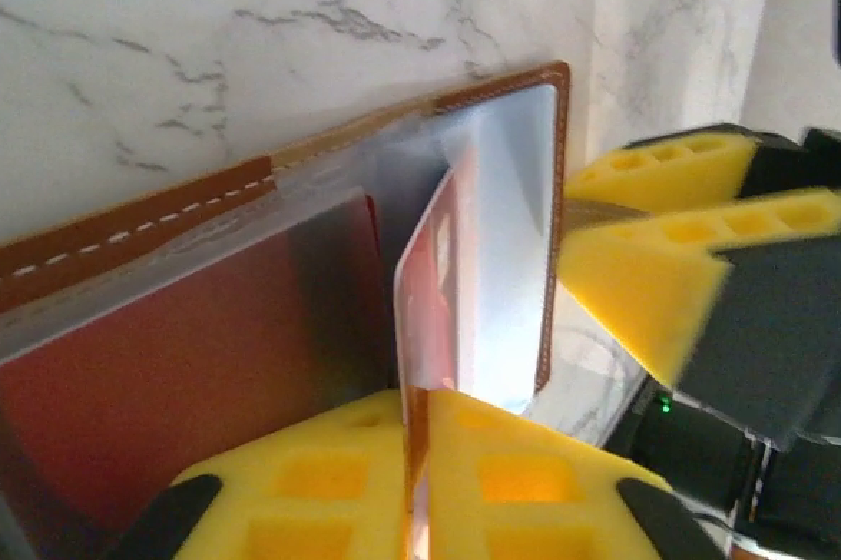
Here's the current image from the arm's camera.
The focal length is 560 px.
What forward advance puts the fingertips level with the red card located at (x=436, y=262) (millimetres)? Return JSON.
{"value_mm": 16}
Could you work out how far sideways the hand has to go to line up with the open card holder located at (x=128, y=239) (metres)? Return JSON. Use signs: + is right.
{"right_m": -0.032}
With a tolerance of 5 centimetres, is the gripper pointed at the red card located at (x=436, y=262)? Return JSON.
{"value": true}
